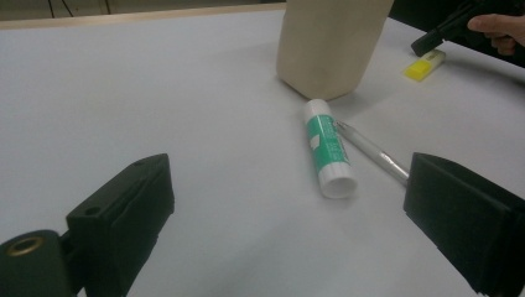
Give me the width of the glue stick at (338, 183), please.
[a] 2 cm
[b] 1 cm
[a] 2 cm
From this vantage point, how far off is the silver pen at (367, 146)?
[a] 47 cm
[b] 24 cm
[b] 24 cm
